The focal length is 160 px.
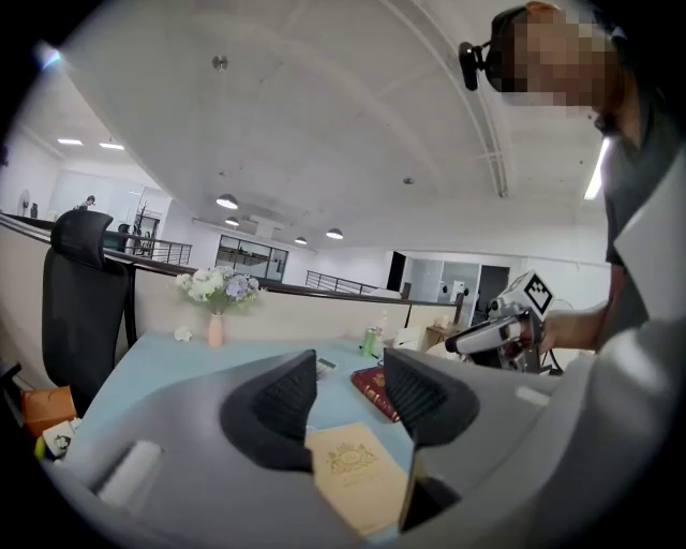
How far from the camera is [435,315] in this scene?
6.213 feet

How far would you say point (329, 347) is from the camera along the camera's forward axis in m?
0.77

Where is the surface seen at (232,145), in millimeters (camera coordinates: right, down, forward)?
(-2495, -2762, 2544)

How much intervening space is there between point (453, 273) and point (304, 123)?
18.858 feet

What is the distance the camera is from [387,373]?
0.09 meters

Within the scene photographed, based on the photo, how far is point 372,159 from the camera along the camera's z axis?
291.9 cm

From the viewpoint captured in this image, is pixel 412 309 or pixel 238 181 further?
pixel 238 181

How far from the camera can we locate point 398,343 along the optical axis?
3.550ft

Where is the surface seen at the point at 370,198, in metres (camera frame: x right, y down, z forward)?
(0.710, -2.087, 4.397)

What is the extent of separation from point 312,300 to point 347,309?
0.841 ft

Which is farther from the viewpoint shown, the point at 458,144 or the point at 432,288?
the point at 432,288

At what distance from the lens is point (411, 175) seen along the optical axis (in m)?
3.15

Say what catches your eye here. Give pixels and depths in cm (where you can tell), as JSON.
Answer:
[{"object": "tan book", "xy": [354, 473]}, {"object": "red book", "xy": [375, 389], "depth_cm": 44.0}]

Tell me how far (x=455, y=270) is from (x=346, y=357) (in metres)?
5.52

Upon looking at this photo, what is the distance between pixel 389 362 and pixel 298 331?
780 millimetres

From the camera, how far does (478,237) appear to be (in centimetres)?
284.0

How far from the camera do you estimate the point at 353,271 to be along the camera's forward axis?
6.03 metres

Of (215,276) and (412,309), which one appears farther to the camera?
(412,309)
